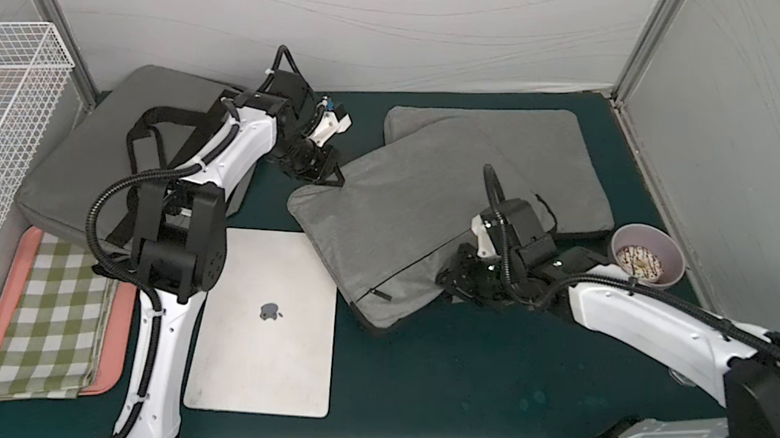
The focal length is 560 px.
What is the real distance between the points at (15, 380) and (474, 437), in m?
0.68
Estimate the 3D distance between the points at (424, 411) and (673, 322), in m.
0.42
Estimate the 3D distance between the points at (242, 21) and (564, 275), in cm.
76.3
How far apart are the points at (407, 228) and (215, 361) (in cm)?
37.7
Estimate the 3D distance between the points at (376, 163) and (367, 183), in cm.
4.6
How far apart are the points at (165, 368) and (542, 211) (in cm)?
66.7
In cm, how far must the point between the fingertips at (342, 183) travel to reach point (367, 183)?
4.4
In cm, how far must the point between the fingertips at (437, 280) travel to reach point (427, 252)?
4.5
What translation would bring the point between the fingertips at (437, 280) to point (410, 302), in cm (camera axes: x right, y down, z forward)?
-4.8, 2.6, -3.1
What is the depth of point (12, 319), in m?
0.90
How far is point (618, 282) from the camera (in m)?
0.59
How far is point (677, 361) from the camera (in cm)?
51.5
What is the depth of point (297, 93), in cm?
89.2
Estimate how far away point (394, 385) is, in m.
0.84
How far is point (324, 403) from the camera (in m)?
0.82
